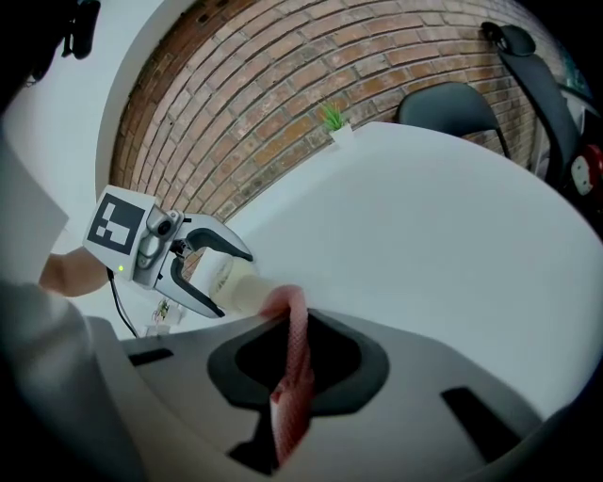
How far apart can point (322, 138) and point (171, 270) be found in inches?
19.36

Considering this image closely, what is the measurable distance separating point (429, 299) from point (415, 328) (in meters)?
0.020

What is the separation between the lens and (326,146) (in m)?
0.412

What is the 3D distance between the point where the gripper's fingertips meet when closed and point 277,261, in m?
0.096

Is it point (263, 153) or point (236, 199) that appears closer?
point (263, 153)

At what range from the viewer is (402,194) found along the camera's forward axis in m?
0.130

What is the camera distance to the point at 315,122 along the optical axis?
0.362 metres

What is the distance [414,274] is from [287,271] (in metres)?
0.130

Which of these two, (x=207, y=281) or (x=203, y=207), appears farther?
(x=203, y=207)

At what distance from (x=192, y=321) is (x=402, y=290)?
1.266 ft

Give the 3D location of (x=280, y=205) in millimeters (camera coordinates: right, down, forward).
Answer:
(-50, -73, 323)

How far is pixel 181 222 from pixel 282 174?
0.395 m

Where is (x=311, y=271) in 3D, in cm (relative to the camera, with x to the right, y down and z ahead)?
(1.0, 3.6, 14.7)

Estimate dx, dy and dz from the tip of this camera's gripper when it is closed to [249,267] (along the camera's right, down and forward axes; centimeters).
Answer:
(-6.1, -1.3, 7.1)

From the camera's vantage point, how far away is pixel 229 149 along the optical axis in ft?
1.337

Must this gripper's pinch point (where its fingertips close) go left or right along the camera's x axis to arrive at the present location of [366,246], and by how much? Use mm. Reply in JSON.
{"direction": "right", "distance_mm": 66}

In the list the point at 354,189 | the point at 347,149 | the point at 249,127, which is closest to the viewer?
the point at 354,189

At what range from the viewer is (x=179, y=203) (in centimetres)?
53.8

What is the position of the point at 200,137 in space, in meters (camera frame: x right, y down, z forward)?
(-0.349, -0.342, 0.368)

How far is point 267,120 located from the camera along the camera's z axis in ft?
1.162

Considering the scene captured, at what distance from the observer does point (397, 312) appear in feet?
0.251

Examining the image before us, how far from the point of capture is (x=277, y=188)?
0.428 meters

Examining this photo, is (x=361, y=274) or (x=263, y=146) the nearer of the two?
(x=361, y=274)

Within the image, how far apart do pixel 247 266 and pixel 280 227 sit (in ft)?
0.338

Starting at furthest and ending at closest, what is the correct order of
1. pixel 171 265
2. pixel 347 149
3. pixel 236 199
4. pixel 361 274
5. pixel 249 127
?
1. pixel 236 199
2. pixel 249 127
3. pixel 347 149
4. pixel 171 265
5. pixel 361 274

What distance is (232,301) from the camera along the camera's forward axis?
0.150 meters

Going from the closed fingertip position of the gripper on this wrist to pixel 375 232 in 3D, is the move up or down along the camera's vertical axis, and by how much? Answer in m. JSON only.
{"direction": "up", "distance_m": 0.058}
